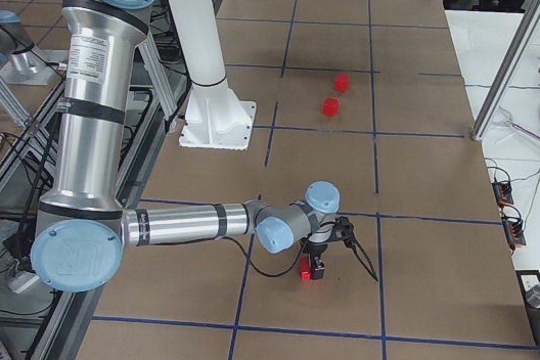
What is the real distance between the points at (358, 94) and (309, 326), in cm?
103.0
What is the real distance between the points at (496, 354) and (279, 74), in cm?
137.6
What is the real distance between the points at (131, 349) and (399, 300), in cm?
73.4
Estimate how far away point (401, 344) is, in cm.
99.7
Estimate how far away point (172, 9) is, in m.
1.10
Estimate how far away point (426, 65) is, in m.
1.72
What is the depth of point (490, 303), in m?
1.06
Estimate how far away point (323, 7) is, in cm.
204.7
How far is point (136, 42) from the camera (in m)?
0.58
